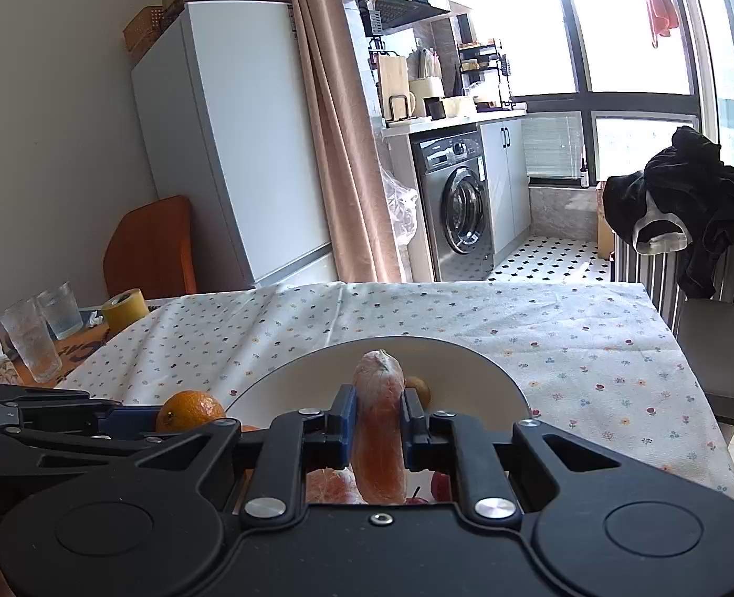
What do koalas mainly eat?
Eucalyptus leaves
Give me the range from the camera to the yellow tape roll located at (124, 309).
The yellow tape roll located at (124, 309) sits about 55.7 cm away.
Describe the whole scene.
A gripper holds a peeled citrus segment above a white plate of fruit on a table with a floral cloth. Behind the table are a tall pale cabinet, a pinkish curtain and an orange chair. Further back is a bright area with a washing machine, a counter and large windows.
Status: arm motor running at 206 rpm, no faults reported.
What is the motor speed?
206 rpm
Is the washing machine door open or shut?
Shut
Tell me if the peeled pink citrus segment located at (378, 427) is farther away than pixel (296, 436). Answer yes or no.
Yes.
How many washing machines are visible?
One
